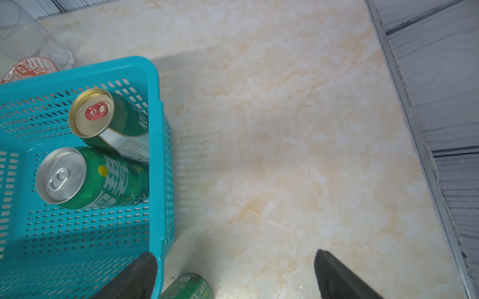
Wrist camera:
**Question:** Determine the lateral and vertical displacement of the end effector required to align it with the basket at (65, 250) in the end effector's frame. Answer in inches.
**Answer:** 10.9 inches to the left, then 6.2 inches down

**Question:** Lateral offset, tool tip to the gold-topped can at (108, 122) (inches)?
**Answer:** 5.2 inches to the left

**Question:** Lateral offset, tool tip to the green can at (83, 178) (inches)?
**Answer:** 5.9 inches to the left

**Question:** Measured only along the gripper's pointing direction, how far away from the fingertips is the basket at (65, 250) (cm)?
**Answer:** 11.5 centimeters

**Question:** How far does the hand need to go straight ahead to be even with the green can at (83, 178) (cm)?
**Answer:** 7.4 centimeters

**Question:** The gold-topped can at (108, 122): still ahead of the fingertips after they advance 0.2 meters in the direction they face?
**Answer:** no

